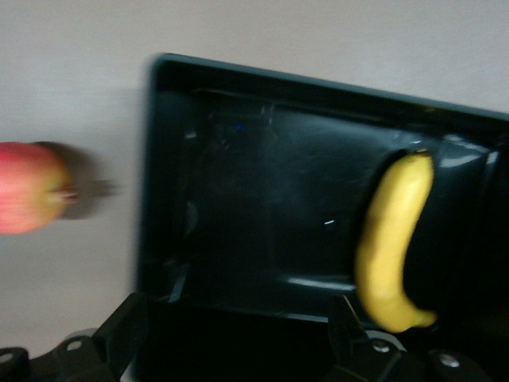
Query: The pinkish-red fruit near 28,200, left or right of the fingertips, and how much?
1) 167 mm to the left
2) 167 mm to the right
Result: 1
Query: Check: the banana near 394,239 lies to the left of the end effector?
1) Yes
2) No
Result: 2
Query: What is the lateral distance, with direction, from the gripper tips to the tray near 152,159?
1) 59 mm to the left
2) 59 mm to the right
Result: 1
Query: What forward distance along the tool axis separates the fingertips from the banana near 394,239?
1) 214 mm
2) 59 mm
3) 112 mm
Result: 3
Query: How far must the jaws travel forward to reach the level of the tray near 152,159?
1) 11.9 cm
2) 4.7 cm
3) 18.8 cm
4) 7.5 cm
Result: 2
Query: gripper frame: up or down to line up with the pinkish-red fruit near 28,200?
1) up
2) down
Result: 1
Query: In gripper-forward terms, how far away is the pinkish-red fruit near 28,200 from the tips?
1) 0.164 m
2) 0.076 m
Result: 2
